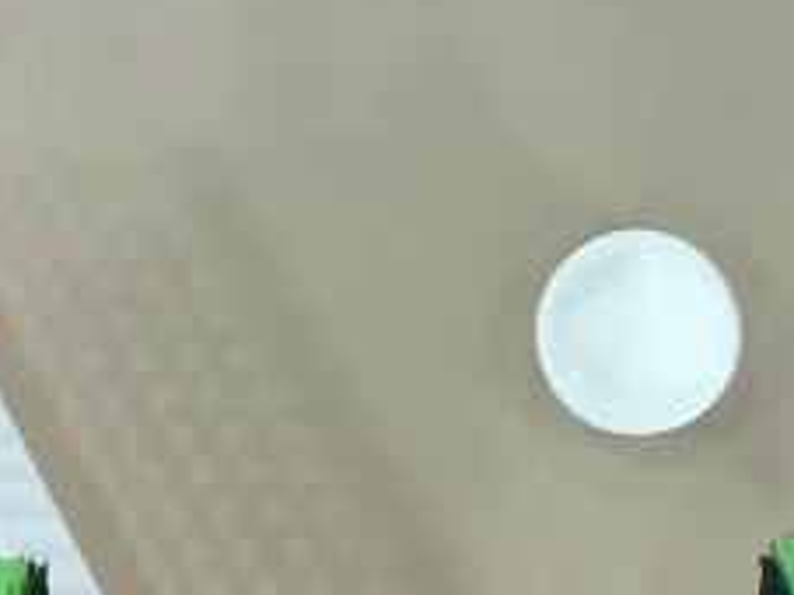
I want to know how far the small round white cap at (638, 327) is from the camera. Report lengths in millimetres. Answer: 324mm from the camera.
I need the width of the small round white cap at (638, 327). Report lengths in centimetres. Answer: Just about 5.4cm.
